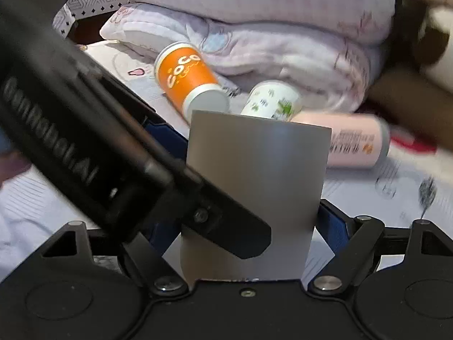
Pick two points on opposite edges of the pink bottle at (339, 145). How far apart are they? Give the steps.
Real size ≈ 6.2 cm
Edge pixels: (339, 167), (341, 113)
Size in pixels = sqrt((341 - 339)^2 + (167 - 113)^2) = 54 px
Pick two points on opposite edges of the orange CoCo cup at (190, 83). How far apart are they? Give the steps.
Real size ≈ 6.9 cm
Edge pixels: (168, 98), (210, 70)
Size in pixels = sqrt((210 - 168)^2 + (98 - 70)^2) = 50 px
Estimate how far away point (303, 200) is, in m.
0.112
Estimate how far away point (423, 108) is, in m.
0.409
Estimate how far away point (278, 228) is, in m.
0.107
